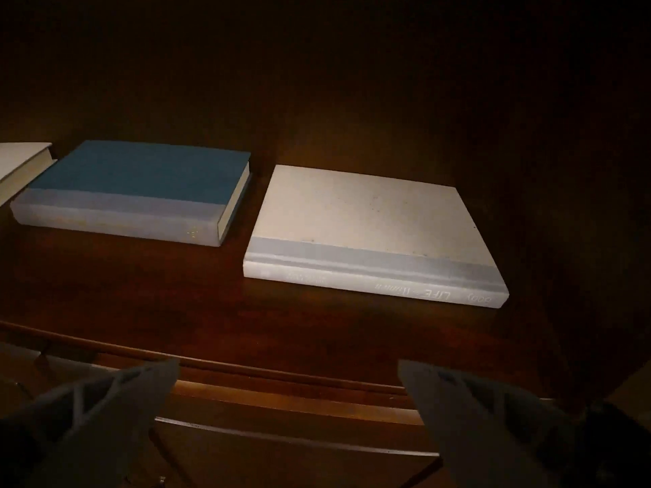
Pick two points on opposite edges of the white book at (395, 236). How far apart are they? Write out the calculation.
Physical size ≈ 23.6 cm
Edge pixels: (257, 219), (487, 248)
Size in pixels = √((487 - 257)² + (248 - 219)²) = 232 px
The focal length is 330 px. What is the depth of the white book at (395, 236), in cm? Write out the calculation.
Distance from the camera = focal length × physical size / size in pixels = 330 × 23.6 / 232 = 33.6 cm
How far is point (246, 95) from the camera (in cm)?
37.1
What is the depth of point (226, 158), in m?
0.40
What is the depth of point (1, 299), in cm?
26.0
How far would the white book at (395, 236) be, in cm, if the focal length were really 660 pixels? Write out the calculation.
Distance from the camera = focal length × physical size / size in pixels = 660 × 23.6 / 232 = 67.1 cm
